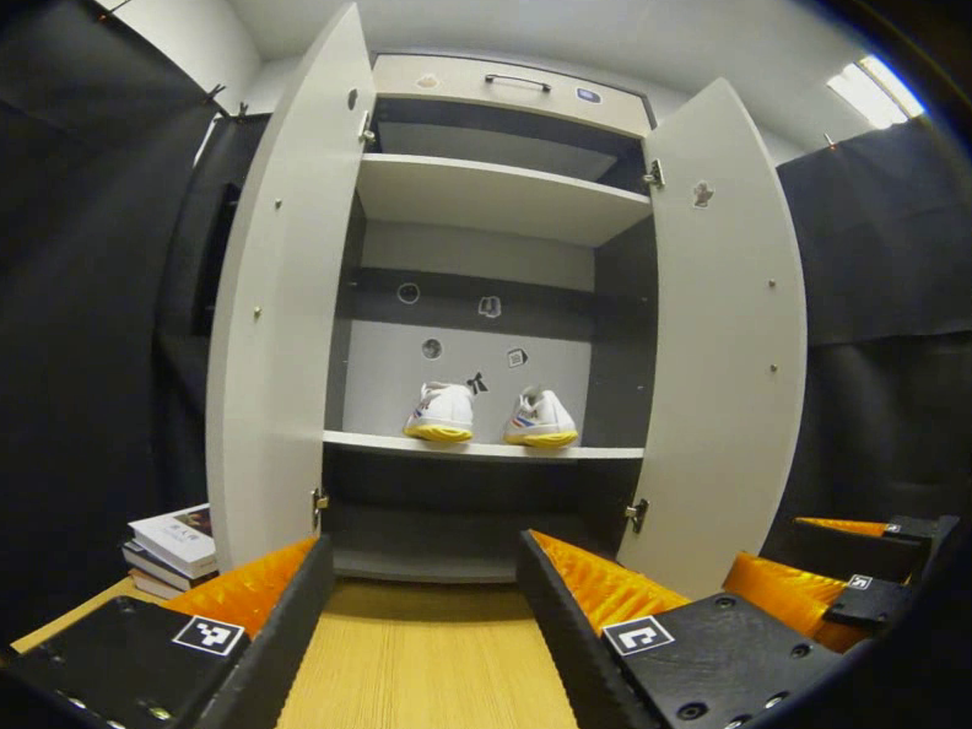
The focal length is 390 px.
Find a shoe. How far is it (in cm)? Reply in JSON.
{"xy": [541, 427], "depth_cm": 48.8}
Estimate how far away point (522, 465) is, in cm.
77.0
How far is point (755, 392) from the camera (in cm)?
30.9
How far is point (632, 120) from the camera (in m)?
0.510
